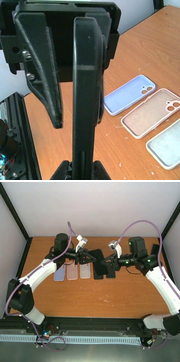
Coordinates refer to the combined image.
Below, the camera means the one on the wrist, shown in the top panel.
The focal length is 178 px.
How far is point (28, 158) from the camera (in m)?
0.536
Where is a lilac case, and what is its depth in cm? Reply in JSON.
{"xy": [130, 94], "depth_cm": 51.8}
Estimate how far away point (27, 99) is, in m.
0.736
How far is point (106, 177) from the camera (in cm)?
6.9
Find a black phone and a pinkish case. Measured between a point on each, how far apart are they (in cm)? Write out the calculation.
Black phone: at (83, 90), depth ≈ 5.8 cm
Pinkish case: at (152, 112), depth ≈ 45.6 cm
Offset in the image plane ≈ 18.5 cm
Depth offset = 45.6 - 5.8 = 39.8 cm
Straight-line distance = √(offset in the image plane² + depth offset²) = √(18.5² + 39.8²) = 43.9 cm
